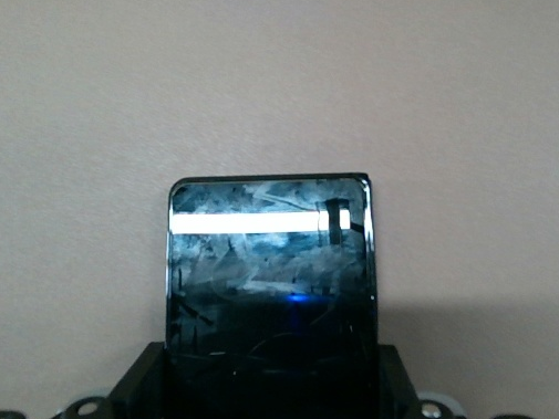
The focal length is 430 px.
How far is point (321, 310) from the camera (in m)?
0.140
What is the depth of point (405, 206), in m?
0.159
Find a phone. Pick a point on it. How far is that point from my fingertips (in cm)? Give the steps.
Where the fingertips would meet: pixel (275, 361), depth ≈ 16.4 cm
Phone: pixel (272, 299), depth ≈ 14.0 cm
Ahead = object depth - fingertip depth = 14.0 - 16.4 = -2.4 cm
Right of the fingertips ≈ 0.1 cm
Down from the fingertips ≈ -2.9 cm
Total distance = √(ahead² + right² + down²) = √((-2.4)² + 0.1² + (-2.9)²) = 3.8 cm
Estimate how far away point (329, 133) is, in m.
0.162
